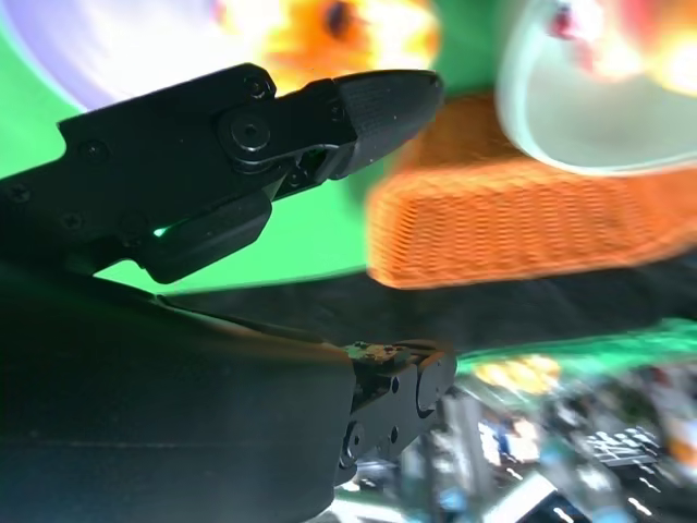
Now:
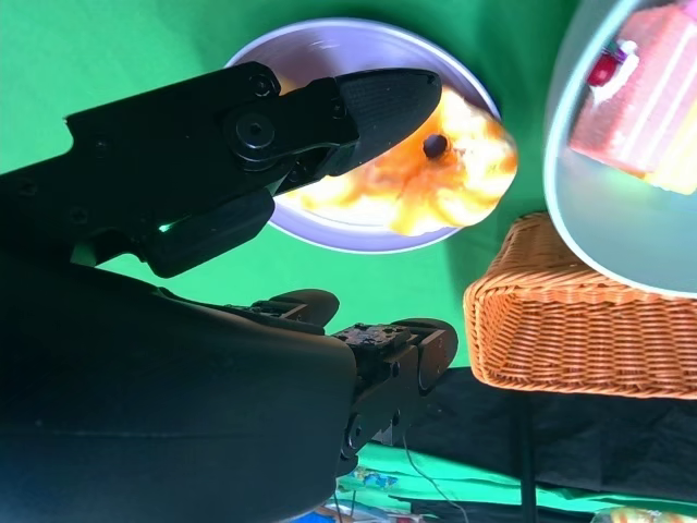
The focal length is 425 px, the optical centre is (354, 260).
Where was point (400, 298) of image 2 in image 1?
[290, 208]
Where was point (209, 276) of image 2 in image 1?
hidden
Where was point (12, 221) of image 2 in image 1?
on the gripper
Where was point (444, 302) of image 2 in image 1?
[339, 208]
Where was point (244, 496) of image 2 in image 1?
on the gripper
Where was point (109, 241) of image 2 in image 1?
on the gripper
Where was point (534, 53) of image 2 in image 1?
out of view
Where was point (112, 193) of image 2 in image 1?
on the gripper
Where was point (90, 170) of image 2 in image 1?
on the gripper
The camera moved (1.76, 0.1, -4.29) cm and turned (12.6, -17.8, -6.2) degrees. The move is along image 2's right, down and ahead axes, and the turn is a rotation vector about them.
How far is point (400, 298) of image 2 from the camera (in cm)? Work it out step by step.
Same point in image 1: (290, 208)
Lens distortion: small
Without the rotation = (290, 208) rotated by (-12.6, 17.8, 6.2) degrees = (424, 303)
Shift in x = 424 - 400 = 24 px
Pixels from centre = 424 - 354 = 70 px
Depth = (focal length · move right - pixels from centre · move ahead) / shift = (425 · 1.76 - 70 · (-4.29)) / 24 = (748 - (-300.3)) / 24 = 1048.3 / 24 = 43.7 cm
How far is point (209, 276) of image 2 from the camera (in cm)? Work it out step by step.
Same point in image 1: hidden, so can't triangulate
Depth by eye ≈ 47.0 cm
